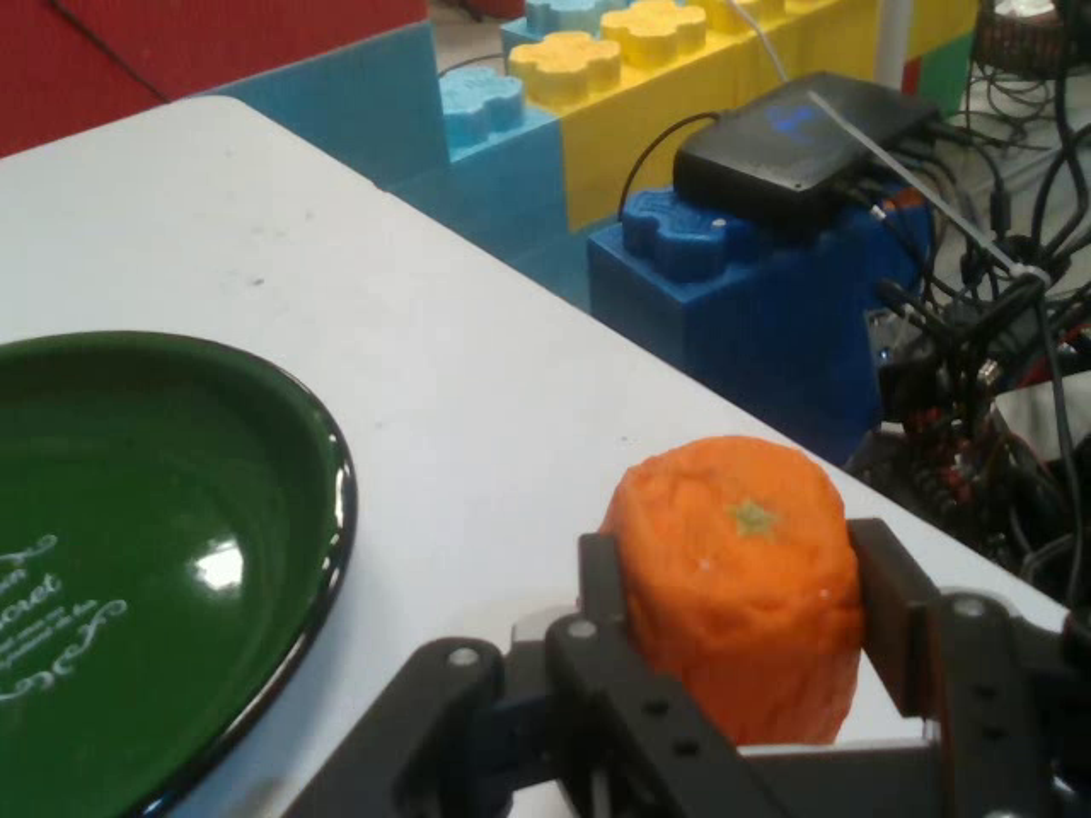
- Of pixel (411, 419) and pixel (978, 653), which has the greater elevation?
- Pixel (978, 653)
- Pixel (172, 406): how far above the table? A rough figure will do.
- Roughly 2 cm
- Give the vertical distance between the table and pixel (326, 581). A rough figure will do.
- Roughly 3 cm
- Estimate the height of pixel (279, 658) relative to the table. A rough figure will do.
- Roughly 3 cm
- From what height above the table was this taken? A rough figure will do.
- Roughly 23 cm
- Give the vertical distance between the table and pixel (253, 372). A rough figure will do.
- Roughly 3 cm
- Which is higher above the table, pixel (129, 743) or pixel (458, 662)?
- Pixel (458, 662)
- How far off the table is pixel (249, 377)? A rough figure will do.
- Roughly 3 cm
